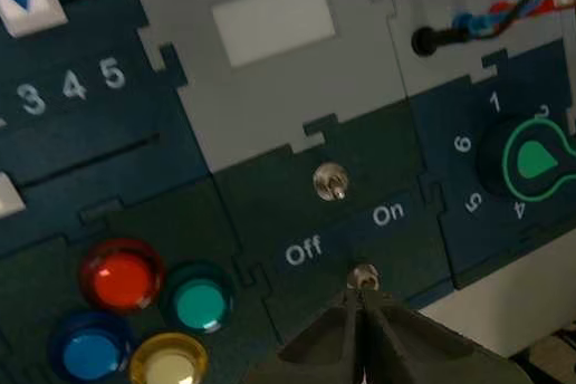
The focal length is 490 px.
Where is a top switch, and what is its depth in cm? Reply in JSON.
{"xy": [332, 182], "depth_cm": 22.7}
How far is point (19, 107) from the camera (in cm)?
17.7
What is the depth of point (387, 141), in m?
0.235
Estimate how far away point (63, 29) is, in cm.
17.7
